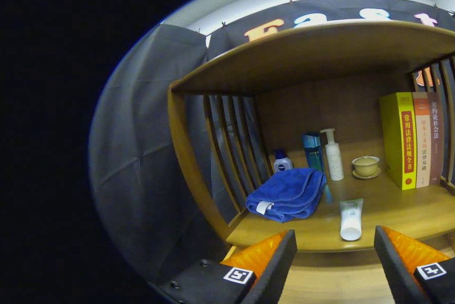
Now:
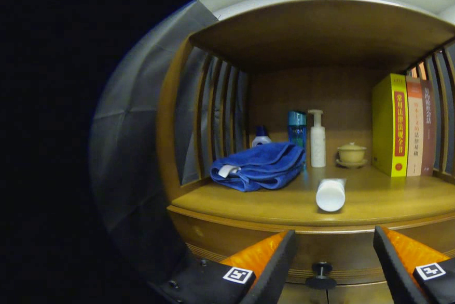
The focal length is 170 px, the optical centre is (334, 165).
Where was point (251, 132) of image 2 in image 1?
[270, 153]
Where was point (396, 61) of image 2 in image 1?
[401, 66]
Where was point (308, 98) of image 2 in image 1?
[318, 113]
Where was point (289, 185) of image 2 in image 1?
[316, 210]
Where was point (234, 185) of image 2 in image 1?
[271, 216]
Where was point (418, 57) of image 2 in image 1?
[424, 63]
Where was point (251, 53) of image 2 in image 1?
[249, 83]
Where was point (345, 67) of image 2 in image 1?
[348, 76]
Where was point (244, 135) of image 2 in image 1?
[264, 156]
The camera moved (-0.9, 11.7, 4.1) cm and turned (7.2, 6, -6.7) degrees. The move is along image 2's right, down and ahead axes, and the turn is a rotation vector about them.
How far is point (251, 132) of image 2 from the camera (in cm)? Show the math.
Same point in image 1: (270, 153)
Lens distortion: too large to triangulate
Estimated depth ≈ 55.0 cm
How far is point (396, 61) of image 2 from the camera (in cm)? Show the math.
Same point in image 1: (401, 66)
Lens distortion: too large to triangulate
Estimated depth ≈ 39.9 cm
